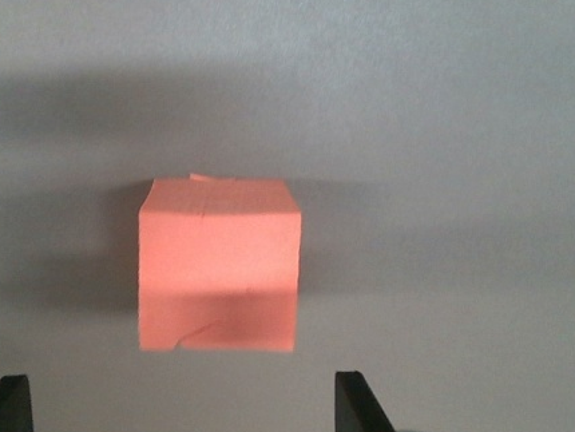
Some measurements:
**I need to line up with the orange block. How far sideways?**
0.012 meters right.

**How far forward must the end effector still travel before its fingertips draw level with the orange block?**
0.034 meters.

